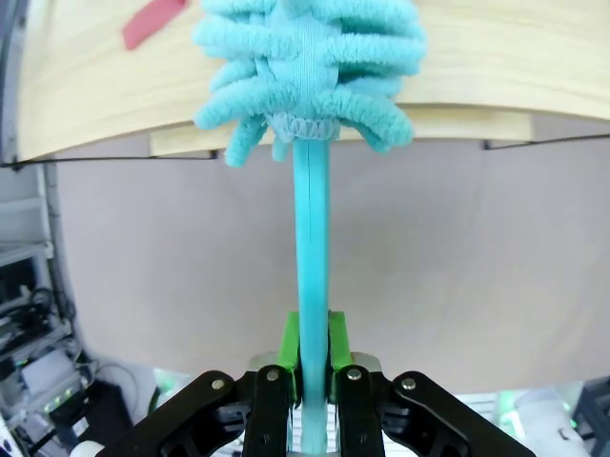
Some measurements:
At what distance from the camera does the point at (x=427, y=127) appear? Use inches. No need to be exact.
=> 12 inches
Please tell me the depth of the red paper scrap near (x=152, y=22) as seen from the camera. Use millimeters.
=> 141 millimeters
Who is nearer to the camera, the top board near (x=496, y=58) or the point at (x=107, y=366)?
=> The top board near (x=496, y=58)
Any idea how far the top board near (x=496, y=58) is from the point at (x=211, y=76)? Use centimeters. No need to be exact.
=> 13 centimeters
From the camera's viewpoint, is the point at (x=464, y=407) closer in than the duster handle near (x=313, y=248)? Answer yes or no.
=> Yes
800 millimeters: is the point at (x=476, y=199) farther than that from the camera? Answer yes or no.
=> No
